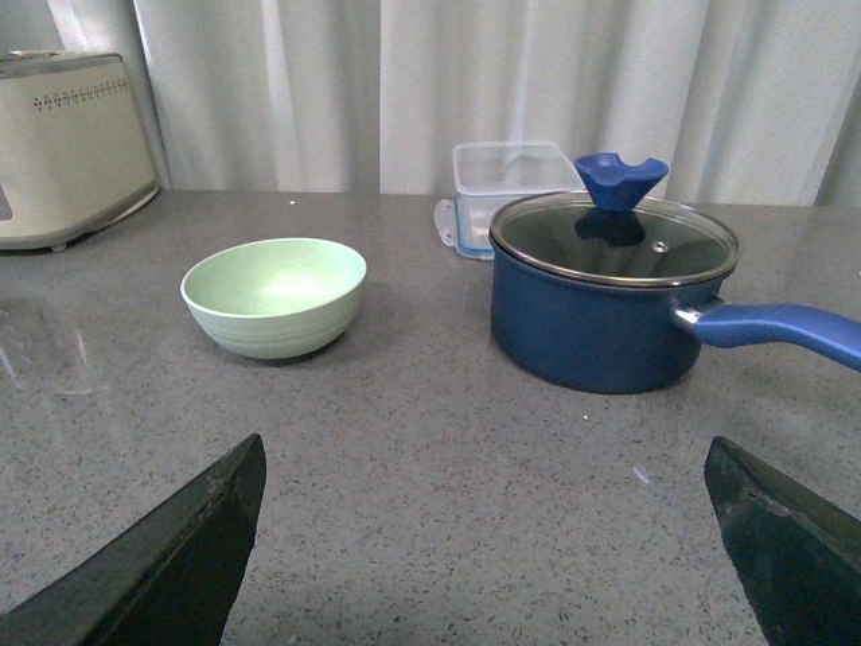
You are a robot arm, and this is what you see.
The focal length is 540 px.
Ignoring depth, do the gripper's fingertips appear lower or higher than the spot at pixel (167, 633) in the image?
higher
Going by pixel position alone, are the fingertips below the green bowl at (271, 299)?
yes
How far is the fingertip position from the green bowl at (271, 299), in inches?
15 inches
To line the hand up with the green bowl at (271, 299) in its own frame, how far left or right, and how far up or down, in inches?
6 inches to the left, 5 inches down
